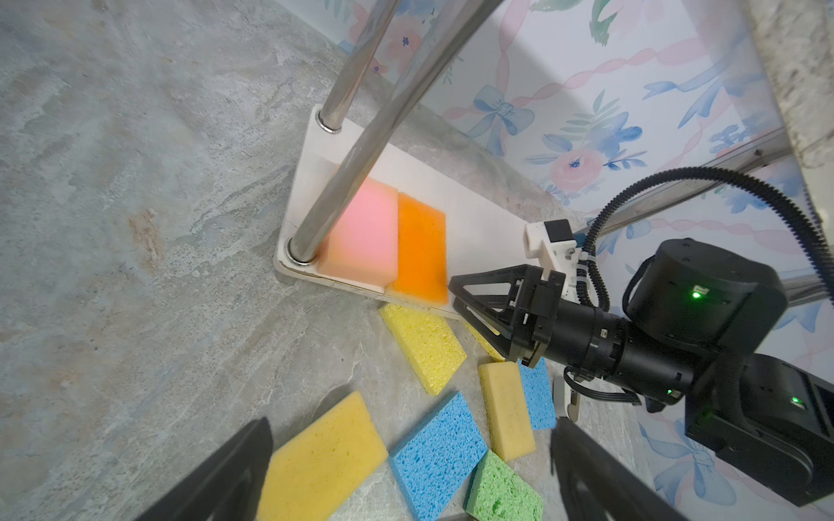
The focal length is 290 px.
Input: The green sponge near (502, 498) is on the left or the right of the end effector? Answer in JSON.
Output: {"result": "right"}
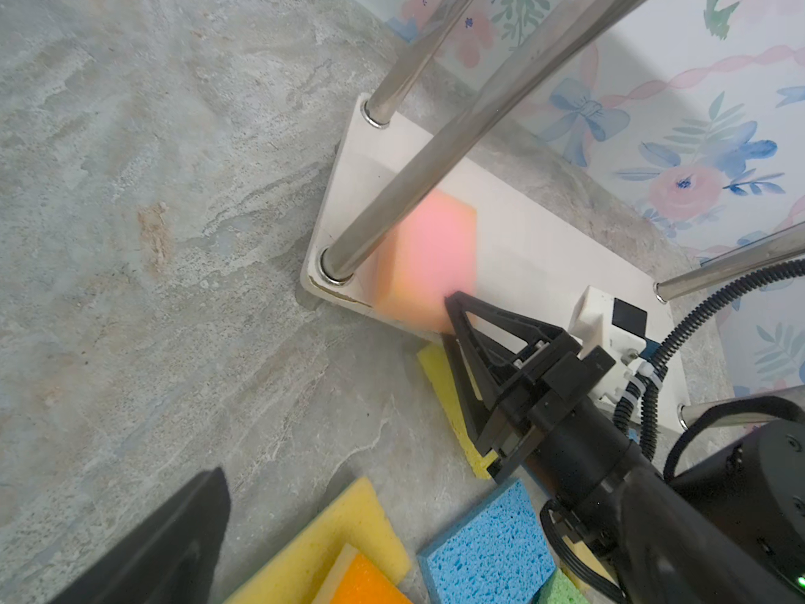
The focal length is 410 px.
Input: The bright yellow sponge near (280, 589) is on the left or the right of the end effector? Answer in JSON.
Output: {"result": "left"}
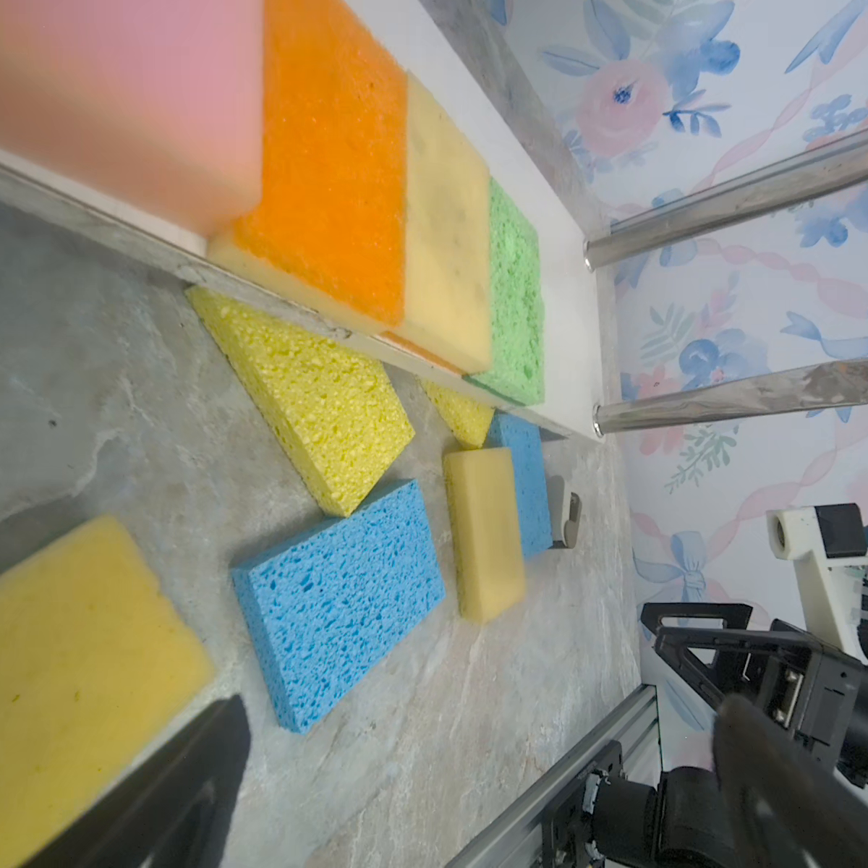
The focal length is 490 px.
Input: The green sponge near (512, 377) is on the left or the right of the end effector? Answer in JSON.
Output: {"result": "right"}
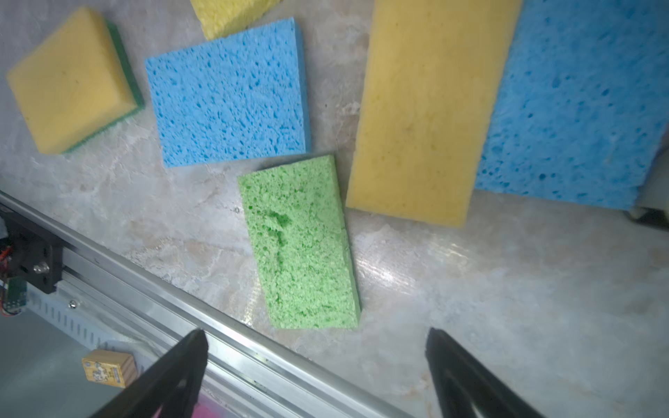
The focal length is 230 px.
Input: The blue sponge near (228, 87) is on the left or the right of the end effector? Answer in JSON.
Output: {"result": "left"}
